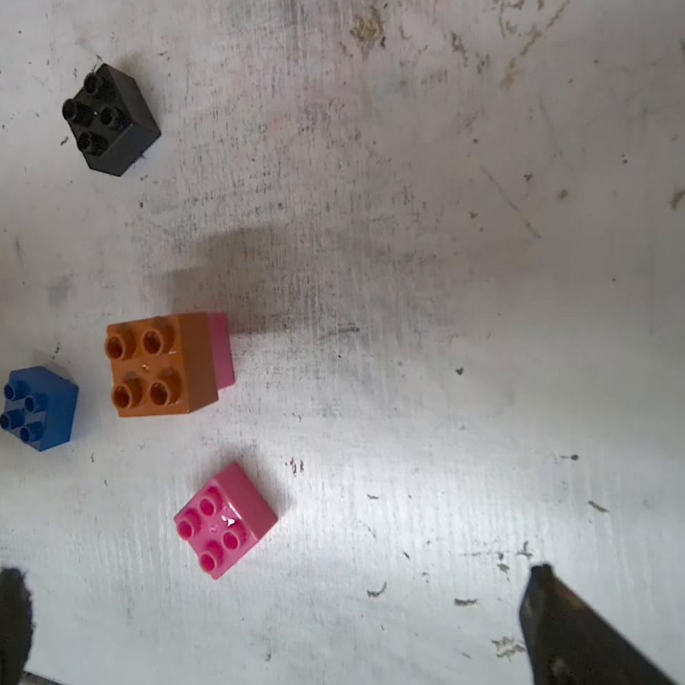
Q1. Jaw opening for the pink brick seen at (x=229, y=516)? Roughly is fine.
A1. 4 centimeters.

Q2. Teleop here, how wide is the orange lego brick seen at (x=158, y=351) so I can set the jaws?
A. 4 centimeters B. 2 centimeters
A2. A

Q3. What's the depth of the pink brick seen at (x=229, y=516) in this frame?
A. 20 centimeters B. 6 centimeters C. 37 centimeters D. 11 centimeters
A3. A

